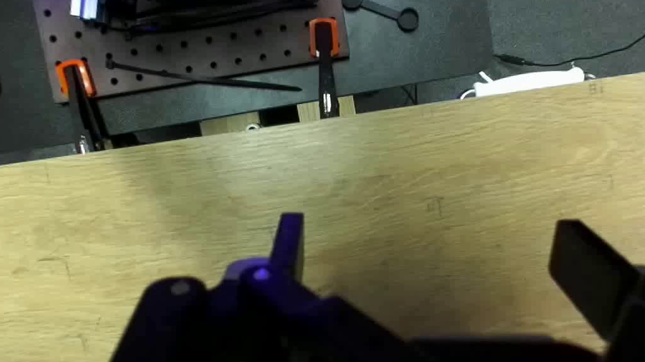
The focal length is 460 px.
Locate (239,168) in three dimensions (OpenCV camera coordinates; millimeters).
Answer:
(-61, -9, 341)

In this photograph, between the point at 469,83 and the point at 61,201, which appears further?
the point at 469,83

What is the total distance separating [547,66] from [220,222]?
1165mm

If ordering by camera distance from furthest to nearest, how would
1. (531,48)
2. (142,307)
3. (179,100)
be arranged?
(531,48), (179,100), (142,307)

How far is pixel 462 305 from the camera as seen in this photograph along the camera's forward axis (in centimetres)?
35.3

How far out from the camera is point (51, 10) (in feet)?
1.590

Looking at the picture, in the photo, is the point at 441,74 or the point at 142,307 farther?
the point at 441,74

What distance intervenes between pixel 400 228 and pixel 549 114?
0.140 m

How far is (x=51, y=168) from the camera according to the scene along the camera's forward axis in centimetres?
33.8

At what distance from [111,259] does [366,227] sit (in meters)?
0.189

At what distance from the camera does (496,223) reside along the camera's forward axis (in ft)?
1.144

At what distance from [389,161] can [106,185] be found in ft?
0.678

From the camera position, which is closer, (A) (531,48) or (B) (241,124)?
(B) (241,124)

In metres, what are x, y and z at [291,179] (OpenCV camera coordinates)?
(-0.022, -0.001, 0.342)

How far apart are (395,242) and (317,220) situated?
0.061 m

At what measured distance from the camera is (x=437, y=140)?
1.126 feet

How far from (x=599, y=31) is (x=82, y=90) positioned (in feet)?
4.135

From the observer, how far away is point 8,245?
1.118 ft

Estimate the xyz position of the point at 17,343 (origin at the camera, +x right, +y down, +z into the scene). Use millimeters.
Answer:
(-226, 121, 347)

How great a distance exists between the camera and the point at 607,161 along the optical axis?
348 millimetres

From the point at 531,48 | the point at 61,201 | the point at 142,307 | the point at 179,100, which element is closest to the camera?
the point at 142,307

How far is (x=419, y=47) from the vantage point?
0.503 meters

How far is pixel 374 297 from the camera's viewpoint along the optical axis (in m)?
0.351
